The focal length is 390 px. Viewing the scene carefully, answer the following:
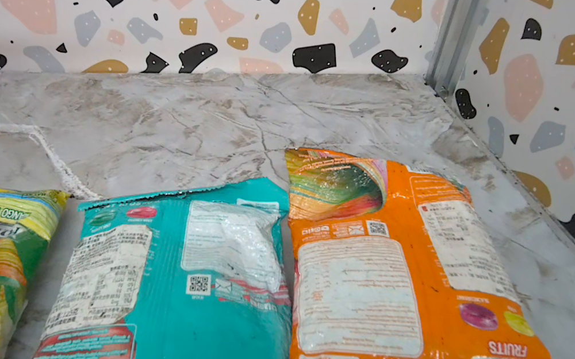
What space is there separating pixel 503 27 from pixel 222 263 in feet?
1.272

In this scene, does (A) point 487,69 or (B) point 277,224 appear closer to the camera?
(B) point 277,224

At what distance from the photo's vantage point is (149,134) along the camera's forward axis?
0.336 meters

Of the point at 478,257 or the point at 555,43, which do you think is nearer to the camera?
the point at 478,257

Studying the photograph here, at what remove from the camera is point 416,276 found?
196mm

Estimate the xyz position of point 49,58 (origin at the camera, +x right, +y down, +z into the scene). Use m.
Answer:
(-0.282, -0.133, 0.433)

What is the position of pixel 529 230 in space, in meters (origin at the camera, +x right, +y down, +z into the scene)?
(0.170, 0.034, 0.289)

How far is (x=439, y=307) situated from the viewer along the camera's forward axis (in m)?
0.186

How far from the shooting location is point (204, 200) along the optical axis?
239mm

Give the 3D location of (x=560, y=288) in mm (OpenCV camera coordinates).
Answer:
(168, 63, 254)

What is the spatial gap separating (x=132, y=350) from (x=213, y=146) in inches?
7.68

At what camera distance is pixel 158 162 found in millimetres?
309

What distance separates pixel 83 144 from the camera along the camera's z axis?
1.043 ft

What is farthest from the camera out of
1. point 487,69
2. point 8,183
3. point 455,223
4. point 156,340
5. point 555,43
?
point 487,69

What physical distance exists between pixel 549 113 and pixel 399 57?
183mm

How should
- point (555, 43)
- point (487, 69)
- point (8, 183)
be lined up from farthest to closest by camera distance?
1. point (487, 69)
2. point (555, 43)
3. point (8, 183)

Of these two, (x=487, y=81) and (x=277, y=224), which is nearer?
(x=277, y=224)

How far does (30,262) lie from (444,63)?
469 millimetres

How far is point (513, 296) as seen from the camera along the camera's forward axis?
19.9 cm

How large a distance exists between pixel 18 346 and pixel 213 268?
10.7cm

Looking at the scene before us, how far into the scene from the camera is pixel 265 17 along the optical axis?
445mm

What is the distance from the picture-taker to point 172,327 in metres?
0.170

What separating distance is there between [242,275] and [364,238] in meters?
0.069
